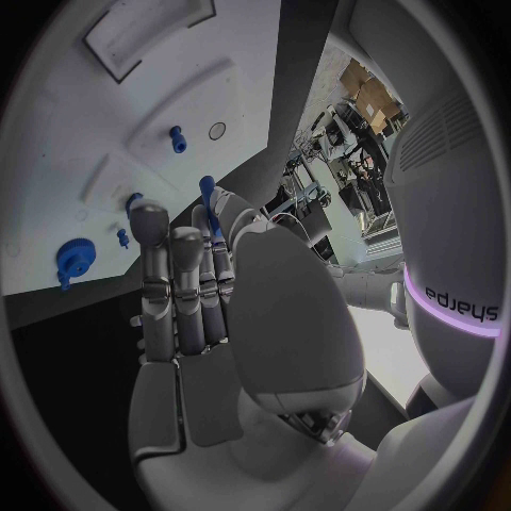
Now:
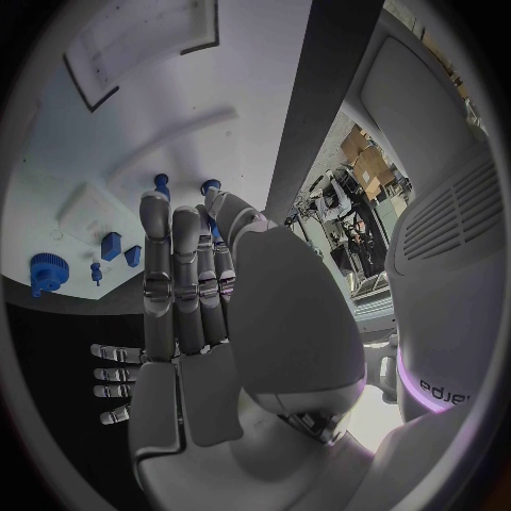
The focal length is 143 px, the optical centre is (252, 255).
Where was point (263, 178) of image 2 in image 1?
[262, 115]
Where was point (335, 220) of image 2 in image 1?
[341, 158]
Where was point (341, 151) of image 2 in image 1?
[341, 85]
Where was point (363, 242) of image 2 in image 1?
[372, 178]
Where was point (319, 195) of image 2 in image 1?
[323, 133]
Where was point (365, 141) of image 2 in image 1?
[366, 73]
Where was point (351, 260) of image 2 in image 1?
[361, 198]
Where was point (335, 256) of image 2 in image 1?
[344, 195]
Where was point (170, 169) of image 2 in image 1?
[182, 120]
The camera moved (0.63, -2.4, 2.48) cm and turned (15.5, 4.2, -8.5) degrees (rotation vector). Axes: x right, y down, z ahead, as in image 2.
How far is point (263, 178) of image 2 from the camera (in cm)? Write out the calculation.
In image 1: (262, 115)
Lens distortion: too large to triangulate
Depth: about 17.8 cm
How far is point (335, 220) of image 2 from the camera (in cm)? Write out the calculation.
In image 1: (341, 158)
Lens distortion: too large to triangulate
Depth: about 261.1 cm
